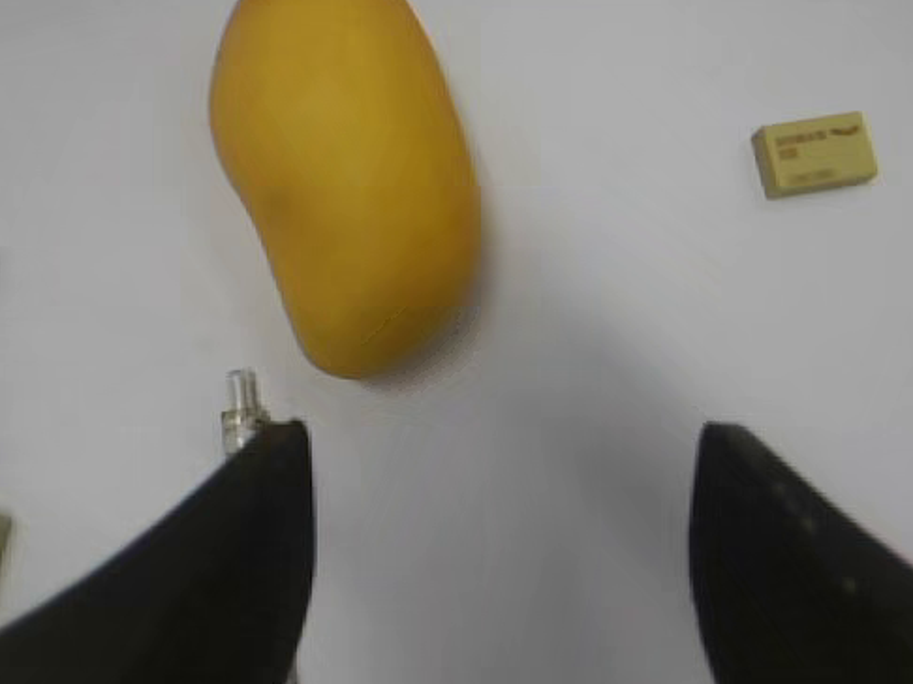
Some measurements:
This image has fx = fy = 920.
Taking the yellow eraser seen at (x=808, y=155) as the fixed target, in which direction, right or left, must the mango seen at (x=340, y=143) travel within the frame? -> right
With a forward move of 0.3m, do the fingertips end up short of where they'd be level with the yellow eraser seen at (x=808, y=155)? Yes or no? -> no
